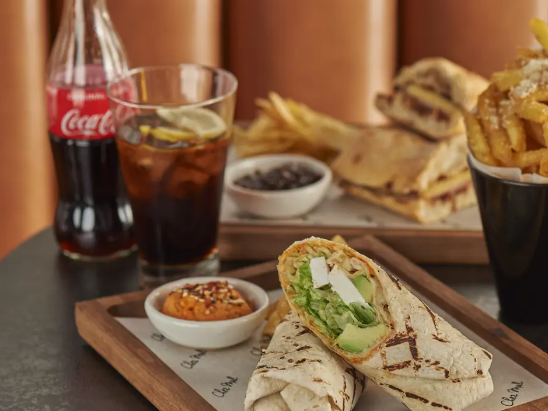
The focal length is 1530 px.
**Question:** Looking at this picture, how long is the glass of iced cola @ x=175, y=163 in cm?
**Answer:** around 14.2 centimetres

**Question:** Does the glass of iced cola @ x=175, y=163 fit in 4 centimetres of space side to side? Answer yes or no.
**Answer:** no

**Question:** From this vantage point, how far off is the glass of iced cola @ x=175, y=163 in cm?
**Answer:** around 100.4 centimetres

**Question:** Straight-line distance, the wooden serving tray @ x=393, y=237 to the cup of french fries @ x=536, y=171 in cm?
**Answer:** around 17.0 centimetres

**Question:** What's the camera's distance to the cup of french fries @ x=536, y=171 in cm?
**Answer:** around 93.3 centimetres

